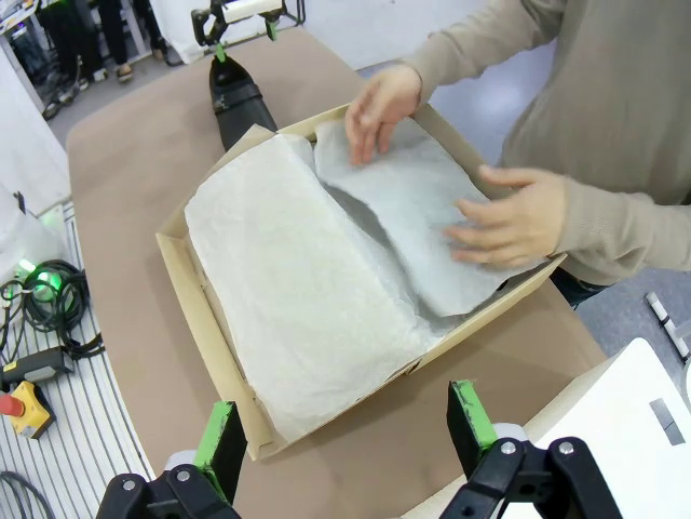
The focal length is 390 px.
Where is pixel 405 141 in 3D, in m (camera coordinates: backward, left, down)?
(-0.476, -0.083, -0.165)

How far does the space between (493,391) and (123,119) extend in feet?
2.896

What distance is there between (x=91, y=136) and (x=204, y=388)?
2.195 feet

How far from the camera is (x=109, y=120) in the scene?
2.491ft

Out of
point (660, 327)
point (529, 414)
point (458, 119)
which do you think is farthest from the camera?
point (458, 119)

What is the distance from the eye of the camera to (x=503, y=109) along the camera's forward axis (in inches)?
65.53

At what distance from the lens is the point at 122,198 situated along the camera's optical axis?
2.087 ft

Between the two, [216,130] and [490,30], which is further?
[216,130]

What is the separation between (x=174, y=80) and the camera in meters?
0.774

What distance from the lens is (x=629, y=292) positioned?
1.159 meters

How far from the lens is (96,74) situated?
6.559 feet

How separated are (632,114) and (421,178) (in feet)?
0.852

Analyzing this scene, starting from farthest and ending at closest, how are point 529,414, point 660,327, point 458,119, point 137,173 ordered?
point 458,119 → point 660,327 → point 137,173 → point 529,414

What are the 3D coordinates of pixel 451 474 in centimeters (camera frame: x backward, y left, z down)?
(-38.0, -12.3, 22.0)

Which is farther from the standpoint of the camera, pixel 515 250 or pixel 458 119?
pixel 458 119

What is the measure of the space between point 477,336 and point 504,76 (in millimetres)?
1849

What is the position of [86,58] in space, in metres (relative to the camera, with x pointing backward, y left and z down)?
(-1.890, 1.619, -1.363)

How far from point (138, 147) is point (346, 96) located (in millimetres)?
419

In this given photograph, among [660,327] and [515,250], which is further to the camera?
[660,327]

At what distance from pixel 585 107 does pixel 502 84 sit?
5.426 feet

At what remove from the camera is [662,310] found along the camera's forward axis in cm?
107.3

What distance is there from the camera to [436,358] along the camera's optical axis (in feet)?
1.480

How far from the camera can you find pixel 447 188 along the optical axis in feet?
1.447
